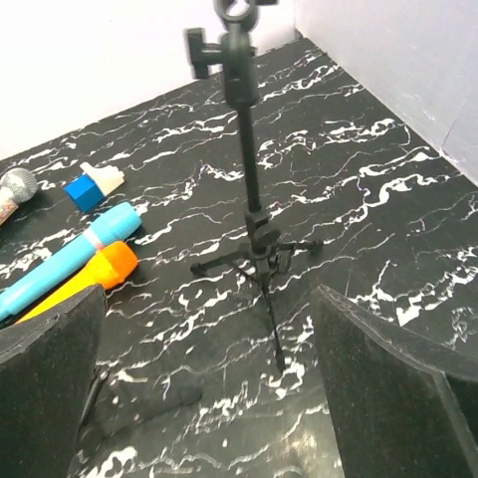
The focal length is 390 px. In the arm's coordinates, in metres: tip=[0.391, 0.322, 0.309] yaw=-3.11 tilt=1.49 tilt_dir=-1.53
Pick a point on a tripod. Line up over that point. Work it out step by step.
Tripod: at (268, 254)
Where the gripper would land: (253, 432)
Gap right in the picture ≈ 0.030 m
Gap up in the picture ≈ 0.140 m
Picture right, in the arm's axes = (cos(yaw), sin(yaw)) = (cos(-3.11), sin(-3.11)) = (-1.000, -0.032)
Picture up, in the arm's axes = (-sin(yaw), cos(yaw)) = (0.032, -1.000)
Move = gap right * picture right + gap up * picture up = 0.030 * (-1.000, -0.032) + 0.140 * (0.032, -1.000) = (-0.026, -0.141) m
Target = tip + move = (0.391, 0.322) + (-0.026, -0.141) = (0.365, 0.181) m
Length of the move = sqrt((-0.026)^2 + (-0.141)^2) = 0.143 m
Already lined up (within 0.02 m)? 0.143 >= 0.02, so no
